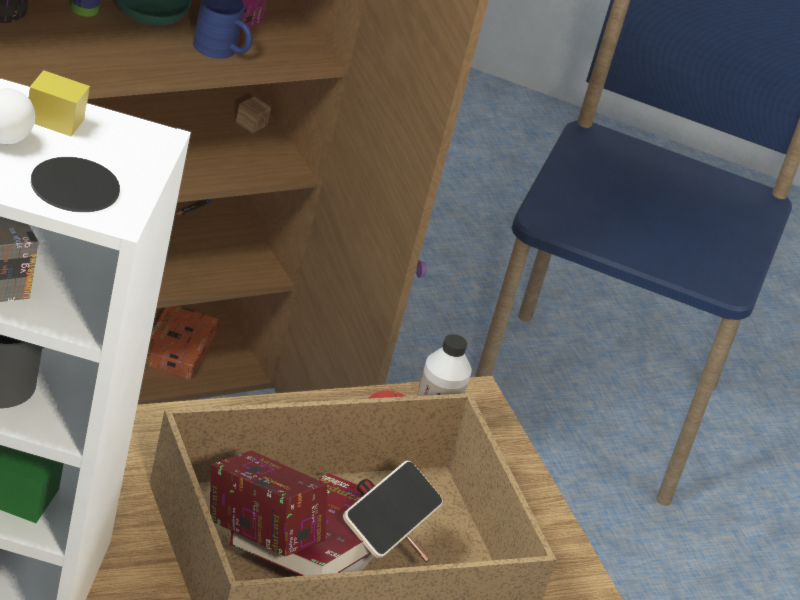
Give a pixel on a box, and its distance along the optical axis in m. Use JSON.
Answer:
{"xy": [268, 502], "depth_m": 2.889}

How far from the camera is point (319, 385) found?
435.3 cm

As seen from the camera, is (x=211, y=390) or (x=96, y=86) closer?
(x=96, y=86)

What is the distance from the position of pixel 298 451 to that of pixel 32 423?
52.9 centimetres

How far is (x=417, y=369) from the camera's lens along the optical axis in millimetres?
4730

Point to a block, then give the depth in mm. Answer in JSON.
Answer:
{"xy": [58, 103], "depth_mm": 2578}

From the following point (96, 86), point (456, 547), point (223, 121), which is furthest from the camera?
point (223, 121)

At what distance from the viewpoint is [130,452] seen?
3131mm

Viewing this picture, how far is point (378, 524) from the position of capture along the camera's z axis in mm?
2980

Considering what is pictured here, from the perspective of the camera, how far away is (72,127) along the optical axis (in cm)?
258.9

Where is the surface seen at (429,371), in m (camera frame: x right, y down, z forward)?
(0.038, 0.092, 3.236)

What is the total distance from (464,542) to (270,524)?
32.7 cm

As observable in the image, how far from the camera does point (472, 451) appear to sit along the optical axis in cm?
315.5

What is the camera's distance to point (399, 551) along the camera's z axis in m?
3.087

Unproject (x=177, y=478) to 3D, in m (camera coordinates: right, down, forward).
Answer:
(-0.263, 0.211, 2.983)

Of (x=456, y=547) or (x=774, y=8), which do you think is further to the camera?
(x=774, y=8)

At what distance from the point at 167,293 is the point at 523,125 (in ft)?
4.479

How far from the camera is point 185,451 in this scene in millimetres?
2970

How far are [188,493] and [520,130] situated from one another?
2.642 meters
